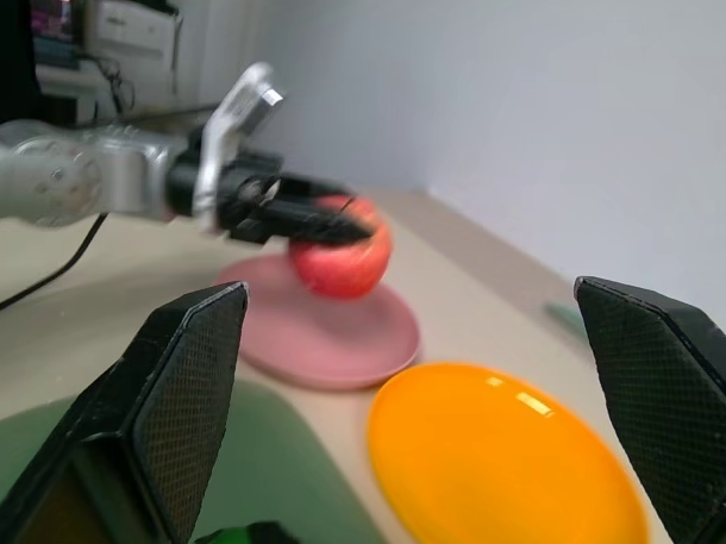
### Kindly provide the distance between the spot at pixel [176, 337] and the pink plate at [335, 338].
35.2 centimetres.

